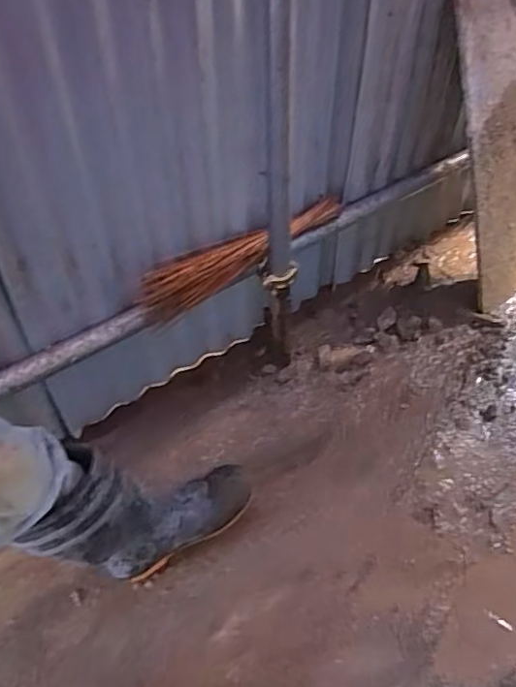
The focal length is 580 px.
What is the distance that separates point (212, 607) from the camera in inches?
42.79

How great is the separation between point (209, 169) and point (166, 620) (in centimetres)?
82.0

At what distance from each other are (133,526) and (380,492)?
50.9 cm

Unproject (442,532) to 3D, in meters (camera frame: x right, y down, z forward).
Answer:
(0.367, 0.372, 1.162)

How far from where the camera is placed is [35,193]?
94.6 cm

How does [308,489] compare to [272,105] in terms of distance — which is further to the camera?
[308,489]

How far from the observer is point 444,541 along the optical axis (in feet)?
3.778

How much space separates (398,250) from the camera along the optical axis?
1.700 metres

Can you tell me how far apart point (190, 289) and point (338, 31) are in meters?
0.560

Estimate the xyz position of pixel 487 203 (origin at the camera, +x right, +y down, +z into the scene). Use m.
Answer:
(0.559, -0.340, 1.366)

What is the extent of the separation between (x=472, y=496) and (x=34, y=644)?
33.54 inches

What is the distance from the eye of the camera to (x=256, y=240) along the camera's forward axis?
118.9 cm

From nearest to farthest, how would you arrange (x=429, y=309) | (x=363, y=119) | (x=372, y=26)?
(x=372, y=26) < (x=363, y=119) < (x=429, y=309)

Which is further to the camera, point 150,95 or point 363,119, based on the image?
point 363,119

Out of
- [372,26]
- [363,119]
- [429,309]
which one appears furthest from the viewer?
[429,309]

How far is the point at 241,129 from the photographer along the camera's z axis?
1.077 meters

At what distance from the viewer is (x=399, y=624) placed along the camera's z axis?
3.493 ft

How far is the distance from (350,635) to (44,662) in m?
0.514

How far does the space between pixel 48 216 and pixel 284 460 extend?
0.665m

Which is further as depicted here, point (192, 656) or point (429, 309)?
point (429, 309)

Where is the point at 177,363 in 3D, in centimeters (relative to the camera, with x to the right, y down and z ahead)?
(-19.0, 4.6, 143.2)

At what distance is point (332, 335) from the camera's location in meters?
1.475

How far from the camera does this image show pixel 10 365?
3.514ft
